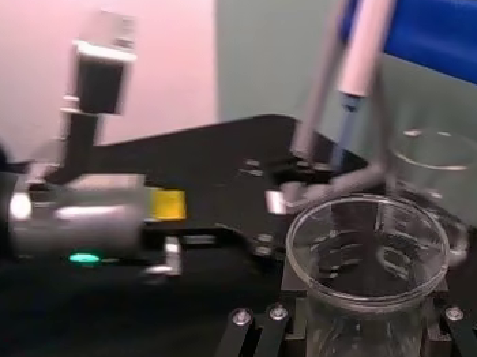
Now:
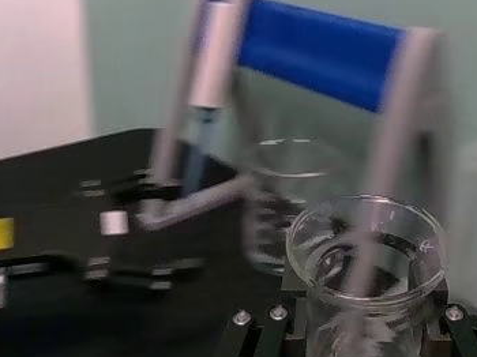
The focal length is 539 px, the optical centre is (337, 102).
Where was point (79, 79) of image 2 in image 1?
[210, 65]
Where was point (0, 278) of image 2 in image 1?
[175, 246]
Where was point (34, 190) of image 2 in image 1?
[178, 166]
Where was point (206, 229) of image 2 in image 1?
hidden
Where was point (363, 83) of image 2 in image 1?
out of view
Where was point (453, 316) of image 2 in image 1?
on the gripper
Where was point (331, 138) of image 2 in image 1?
[470, 132]
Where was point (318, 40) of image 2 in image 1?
[476, 29]
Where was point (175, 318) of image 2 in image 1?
hidden
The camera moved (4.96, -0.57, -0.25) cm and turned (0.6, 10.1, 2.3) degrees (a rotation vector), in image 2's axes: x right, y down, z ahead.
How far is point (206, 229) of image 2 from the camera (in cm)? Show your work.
Same point in image 1: hidden, so can't triangulate
Depth by eye: about 60.9 cm
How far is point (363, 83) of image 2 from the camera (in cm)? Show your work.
Same point in image 1: out of view, so can't triangulate
Depth by eye: about 43.4 cm
